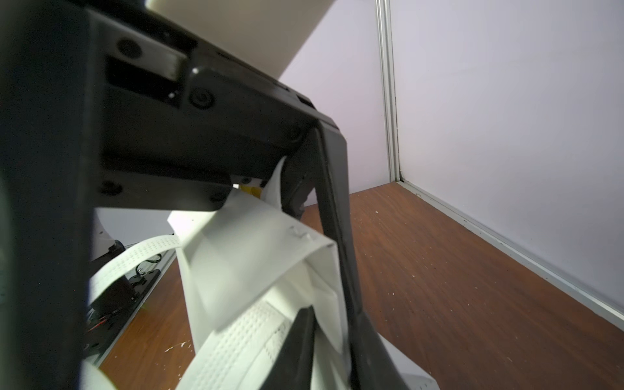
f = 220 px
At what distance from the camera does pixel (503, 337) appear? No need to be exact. 273 millimetres
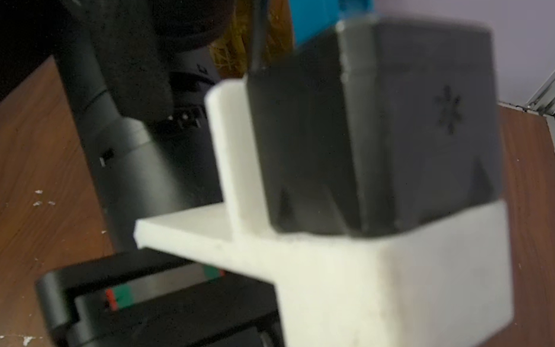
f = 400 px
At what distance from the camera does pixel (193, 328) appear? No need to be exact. 107 millimetres
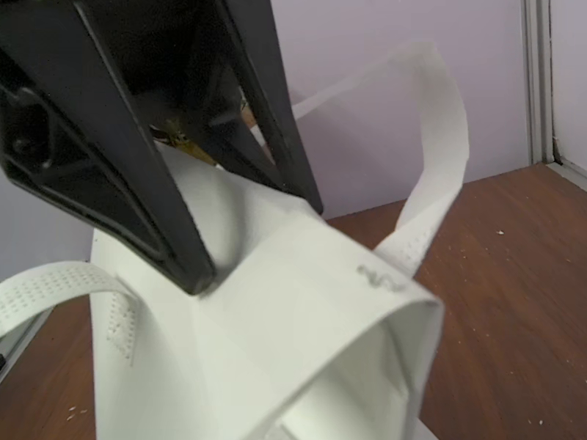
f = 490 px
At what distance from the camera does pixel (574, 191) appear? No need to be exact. 628 millimetres
